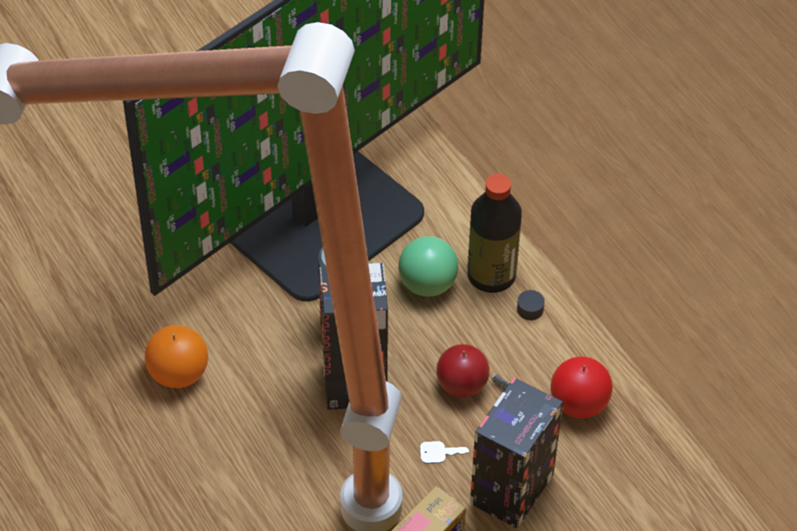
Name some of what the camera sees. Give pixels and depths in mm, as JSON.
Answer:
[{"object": "cap", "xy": [530, 304], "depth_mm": 2510}, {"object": "key", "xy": [437, 452], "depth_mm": 2396}]

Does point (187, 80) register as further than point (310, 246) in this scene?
No

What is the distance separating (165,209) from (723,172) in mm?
1617

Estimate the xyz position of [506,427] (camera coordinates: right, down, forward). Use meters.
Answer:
(0.119, 0.178, 2.240)

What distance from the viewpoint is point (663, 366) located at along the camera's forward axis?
3.425 m

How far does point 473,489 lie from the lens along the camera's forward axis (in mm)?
2327

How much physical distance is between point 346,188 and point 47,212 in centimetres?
83.4

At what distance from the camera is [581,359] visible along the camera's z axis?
2405mm

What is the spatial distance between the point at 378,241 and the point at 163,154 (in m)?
0.415

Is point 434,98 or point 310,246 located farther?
point 434,98

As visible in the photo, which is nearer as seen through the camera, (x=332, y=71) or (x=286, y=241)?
(x=332, y=71)

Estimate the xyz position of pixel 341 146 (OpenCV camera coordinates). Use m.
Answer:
(-0.051, -0.107, 1.841)

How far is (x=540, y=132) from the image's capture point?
374.2cm

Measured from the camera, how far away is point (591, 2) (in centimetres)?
394.9

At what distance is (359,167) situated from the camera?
265.5cm

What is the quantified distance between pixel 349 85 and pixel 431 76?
167mm

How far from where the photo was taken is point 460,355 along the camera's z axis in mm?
2413

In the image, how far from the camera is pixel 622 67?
3844 mm
